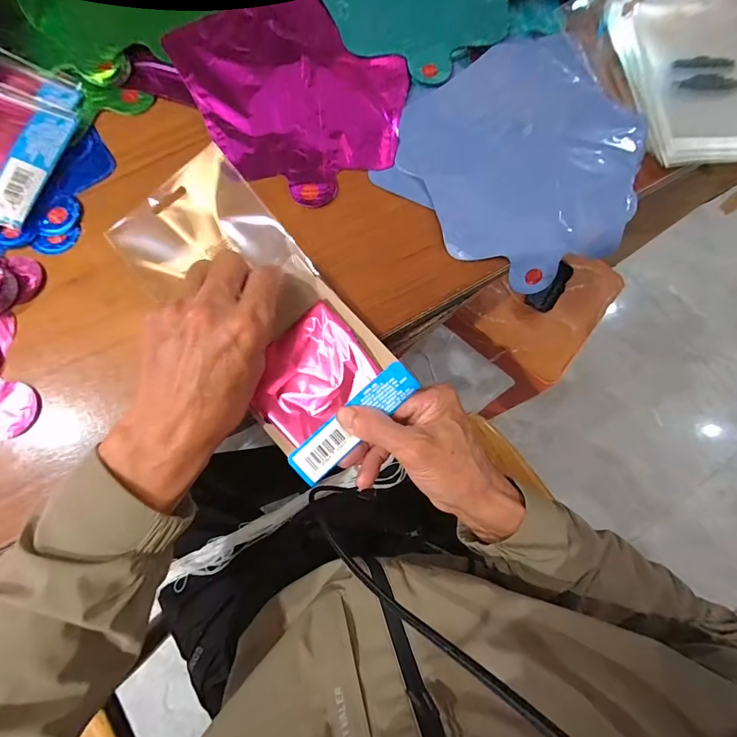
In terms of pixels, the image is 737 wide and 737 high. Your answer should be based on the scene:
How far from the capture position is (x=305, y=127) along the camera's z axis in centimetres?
36.3

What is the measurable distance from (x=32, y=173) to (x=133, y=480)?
29.4 centimetres

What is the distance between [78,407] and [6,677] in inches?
6.58

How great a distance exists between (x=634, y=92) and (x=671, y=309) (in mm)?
1092

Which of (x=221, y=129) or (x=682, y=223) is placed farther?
(x=682, y=223)

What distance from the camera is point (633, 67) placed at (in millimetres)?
393

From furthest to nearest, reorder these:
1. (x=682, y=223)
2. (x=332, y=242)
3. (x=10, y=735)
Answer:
1. (x=682, y=223)
2. (x=332, y=242)
3. (x=10, y=735)

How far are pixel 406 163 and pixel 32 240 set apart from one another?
1.090 ft

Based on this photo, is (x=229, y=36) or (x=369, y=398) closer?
(x=369, y=398)

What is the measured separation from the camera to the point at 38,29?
1.192 ft

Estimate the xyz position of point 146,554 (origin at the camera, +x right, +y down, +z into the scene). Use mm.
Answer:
(-129, 109, 224)

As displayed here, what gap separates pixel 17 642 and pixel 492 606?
26.7cm

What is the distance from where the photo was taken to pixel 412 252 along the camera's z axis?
34.5 cm

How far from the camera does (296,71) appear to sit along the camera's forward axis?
0.368 metres

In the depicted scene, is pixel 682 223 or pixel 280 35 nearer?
pixel 280 35

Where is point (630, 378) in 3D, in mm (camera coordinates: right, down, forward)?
(828, 30, 1216)

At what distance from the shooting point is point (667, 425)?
119.8 centimetres

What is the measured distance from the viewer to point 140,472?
225 millimetres

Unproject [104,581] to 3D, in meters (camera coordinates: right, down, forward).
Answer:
(-0.141, 0.114, 0.206)

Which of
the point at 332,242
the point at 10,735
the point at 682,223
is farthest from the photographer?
the point at 682,223

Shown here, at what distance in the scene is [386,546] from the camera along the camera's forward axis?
0.471 metres

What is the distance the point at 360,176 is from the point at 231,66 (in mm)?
160

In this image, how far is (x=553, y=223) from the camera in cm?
34.9
